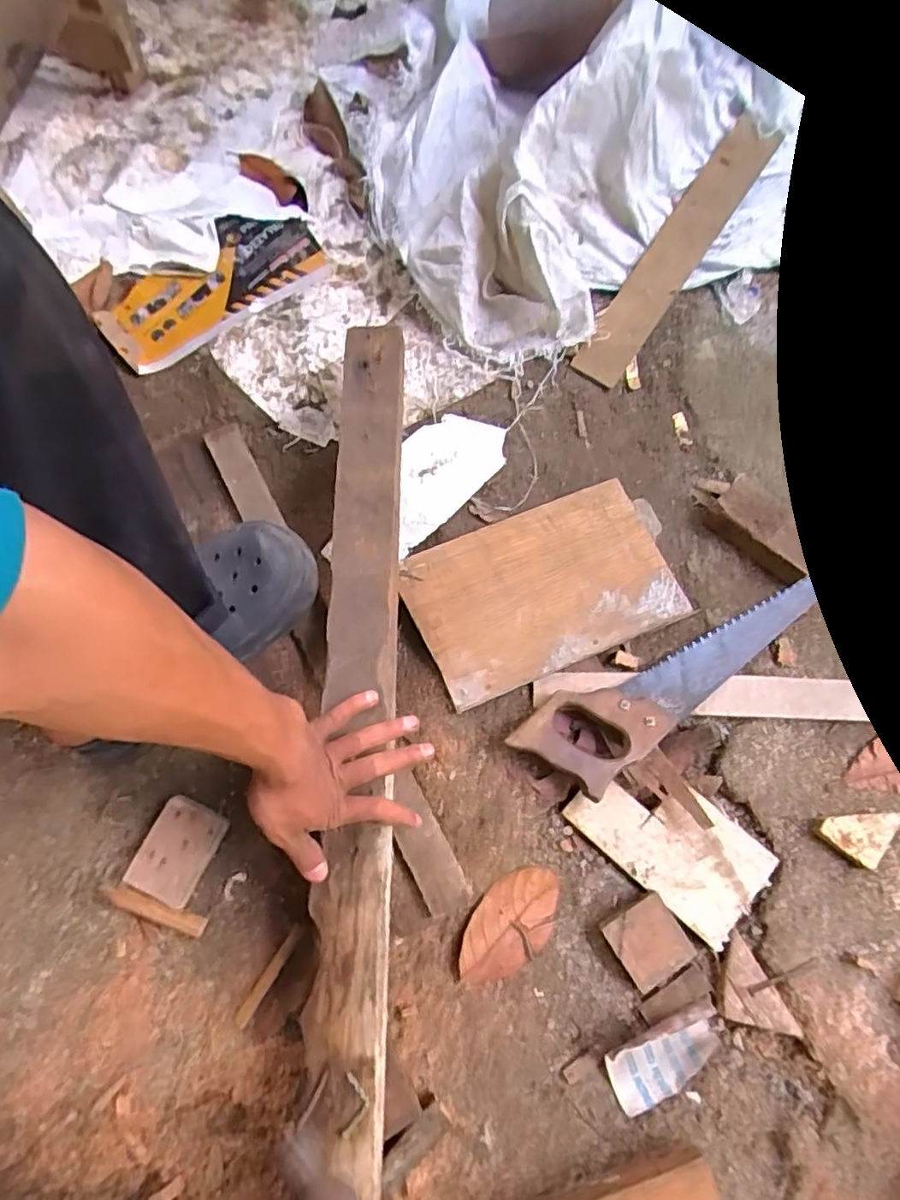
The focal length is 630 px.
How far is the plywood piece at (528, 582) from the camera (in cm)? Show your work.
Endpoints: (422, 641), (656, 543)
Physical span ≈ 26.3 cm
Span in pixels = sqrt((656 - 422)^2 + (641 - 543)^2) = 254 px
Distance from the camera = focal length * physical span / span in pixels = 630 * 26.3 / 254 = 65.2 cm
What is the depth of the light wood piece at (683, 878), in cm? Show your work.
Endpoints: (577, 792), (734, 927)
Physical span ≈ 19.3 cm
Span in pixels = sqrt((734 - 577)^2 + (927 - 792)^2) = 207 px
Distance from the camera = focal length * physical span / span in pixels = 630 * 19.3 / 207 = 58.7 cm
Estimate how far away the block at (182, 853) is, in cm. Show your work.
Endpoints: (203, 804), (151, 898)
Physical span ≈ 9.5 cm
Span in pixels = sqrt((203 - 151)^2 + (898 - 804)^2) = 107 px
Distance from the camera = focal length * physical span / span in pixels = 630 * 9.5 / 107 = 55.9 cm
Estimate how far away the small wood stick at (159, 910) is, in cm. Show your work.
Endpoints: (100, 889), (204, 931)
Physical span ≈ 9.8 cm
Span in pixels = sqrt((204 - 100)^2 + (931 - 889)^2) = 112 px
Distance from the camera = focal length * physical span / span in pixels = 630 * 9.8 / 112 = 55.1 cm
